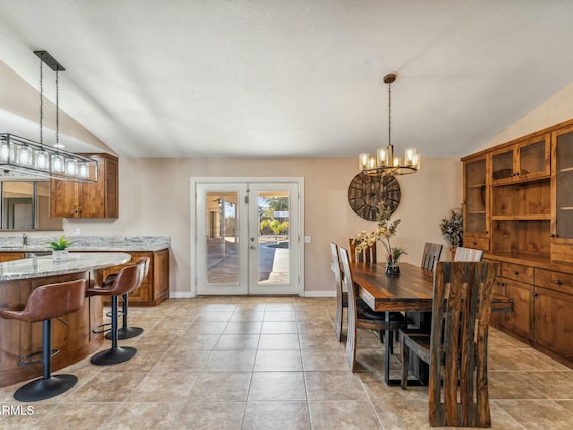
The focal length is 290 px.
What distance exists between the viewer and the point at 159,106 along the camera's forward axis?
11.6 ft

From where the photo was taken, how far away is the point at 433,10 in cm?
227

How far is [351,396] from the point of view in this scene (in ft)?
7.40

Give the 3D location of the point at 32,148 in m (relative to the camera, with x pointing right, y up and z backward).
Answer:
(-2.26, 0.59, -2.57)

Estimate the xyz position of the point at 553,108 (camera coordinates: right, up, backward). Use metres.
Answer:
(3.03, 1.21, -3.33)

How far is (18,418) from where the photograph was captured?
200 cm

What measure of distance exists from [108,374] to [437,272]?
2.84 meters

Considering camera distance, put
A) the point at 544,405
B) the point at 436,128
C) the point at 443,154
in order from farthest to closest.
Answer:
the point at 443,154, the point at 436,128, the point at 544,405

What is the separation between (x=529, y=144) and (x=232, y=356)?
4044 millimetres

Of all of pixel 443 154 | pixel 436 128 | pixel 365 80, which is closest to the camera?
pixel 365 80

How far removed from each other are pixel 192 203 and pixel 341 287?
300 cm

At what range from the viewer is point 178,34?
2.49 m

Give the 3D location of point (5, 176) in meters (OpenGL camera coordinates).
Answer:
(-4.89, 0.67, -5.03)

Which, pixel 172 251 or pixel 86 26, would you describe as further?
pixel 172 251

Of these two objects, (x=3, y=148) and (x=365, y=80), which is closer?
(x=3, y=148)

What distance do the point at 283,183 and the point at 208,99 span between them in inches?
79.7

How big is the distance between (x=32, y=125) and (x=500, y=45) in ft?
16.7

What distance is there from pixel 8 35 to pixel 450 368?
14.4 ft

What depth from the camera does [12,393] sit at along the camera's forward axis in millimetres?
2280

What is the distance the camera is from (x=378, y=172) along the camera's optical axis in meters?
3.19

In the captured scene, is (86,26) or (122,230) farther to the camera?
(122,230)

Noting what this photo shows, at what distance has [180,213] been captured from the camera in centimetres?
501

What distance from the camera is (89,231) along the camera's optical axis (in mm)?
4955
